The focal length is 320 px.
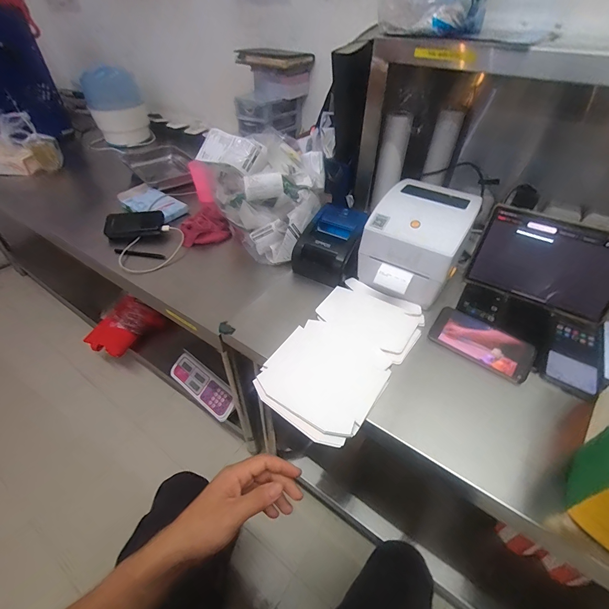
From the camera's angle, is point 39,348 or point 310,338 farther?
point 39,348

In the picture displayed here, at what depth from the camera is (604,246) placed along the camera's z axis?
0.572 m

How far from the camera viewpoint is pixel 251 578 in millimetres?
959

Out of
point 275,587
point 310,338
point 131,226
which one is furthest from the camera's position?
point 275,587

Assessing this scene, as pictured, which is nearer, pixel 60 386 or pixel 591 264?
pixel 591 264

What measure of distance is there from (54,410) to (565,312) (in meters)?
2.237

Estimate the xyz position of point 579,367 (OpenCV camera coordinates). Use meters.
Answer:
(0.461, 0.106, 0.532)

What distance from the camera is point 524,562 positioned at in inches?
33.82

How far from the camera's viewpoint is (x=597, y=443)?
39.7 cm

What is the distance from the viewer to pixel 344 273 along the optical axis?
2.188ft

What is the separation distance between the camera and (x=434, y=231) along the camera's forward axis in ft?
1.844

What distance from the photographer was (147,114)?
1445 mm

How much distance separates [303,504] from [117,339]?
3.298 feet

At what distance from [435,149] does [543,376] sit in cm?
62.9

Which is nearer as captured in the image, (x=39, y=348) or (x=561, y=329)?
(x=561, y=329)

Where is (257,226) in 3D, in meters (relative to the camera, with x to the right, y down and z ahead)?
(-0.108, -0.179, 0.731)

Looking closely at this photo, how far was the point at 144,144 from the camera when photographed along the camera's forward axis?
4.373 ft

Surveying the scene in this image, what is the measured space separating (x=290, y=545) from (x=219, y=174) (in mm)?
1126

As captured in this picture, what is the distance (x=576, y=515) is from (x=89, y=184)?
1422 mm

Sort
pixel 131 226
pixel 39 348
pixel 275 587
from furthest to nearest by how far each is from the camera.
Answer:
pixel 39 348 → pixel 275 587 → pixel 131 226

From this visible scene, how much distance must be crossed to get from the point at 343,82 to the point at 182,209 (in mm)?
545

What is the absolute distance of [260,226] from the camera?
2.384ft

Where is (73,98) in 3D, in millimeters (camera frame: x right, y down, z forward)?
(-966, -859, 1326)
